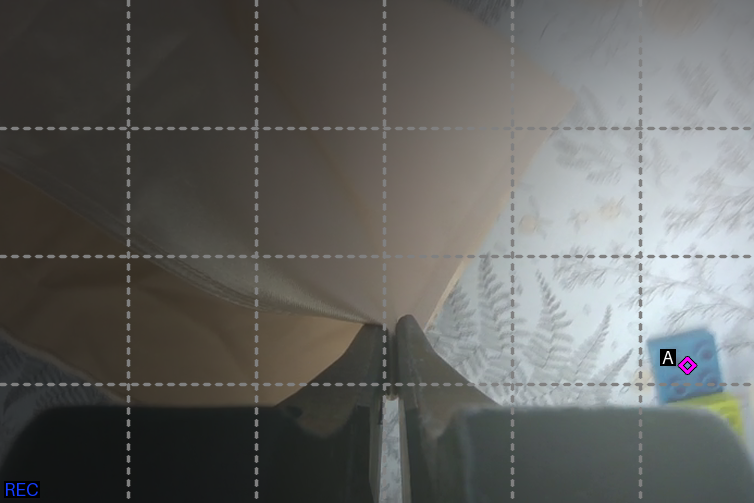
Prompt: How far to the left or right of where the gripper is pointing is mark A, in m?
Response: My estimate is 0.155 metres to the right.

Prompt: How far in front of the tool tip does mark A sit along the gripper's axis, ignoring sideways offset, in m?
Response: Roughly 0.036 metres.

